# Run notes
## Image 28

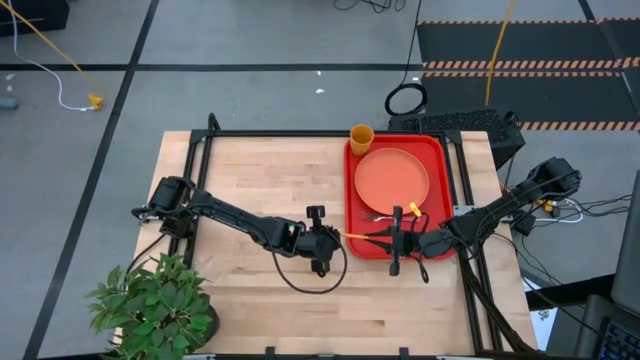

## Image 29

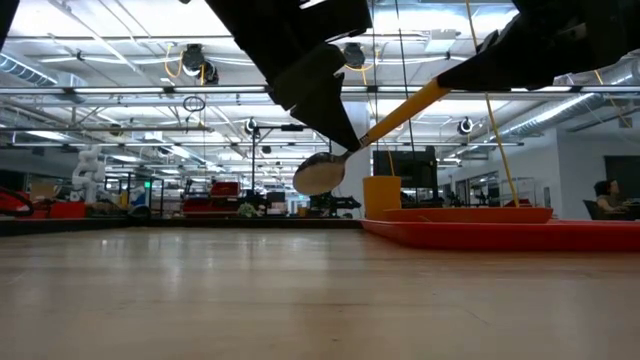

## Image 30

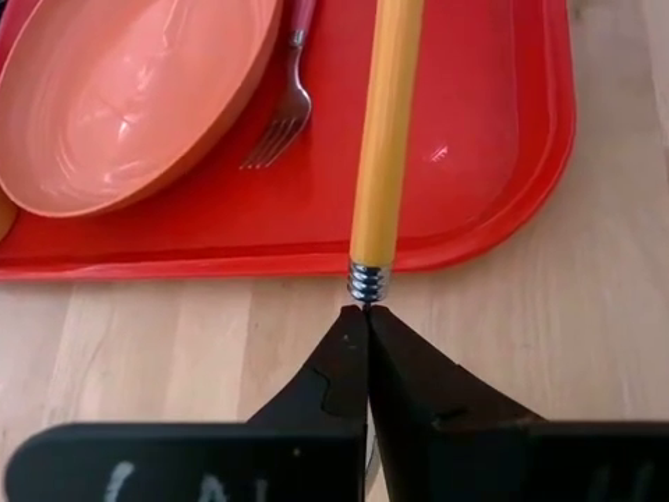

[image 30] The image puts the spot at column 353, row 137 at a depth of 24.2 cm.
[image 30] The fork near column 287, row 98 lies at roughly 26.5 cm from the camera.
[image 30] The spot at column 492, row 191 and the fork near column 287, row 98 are 13.1 cm apart.
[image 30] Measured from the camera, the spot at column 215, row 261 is 23.0 cm away.
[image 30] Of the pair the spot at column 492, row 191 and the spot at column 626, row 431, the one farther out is the spot at column 492, row 191.
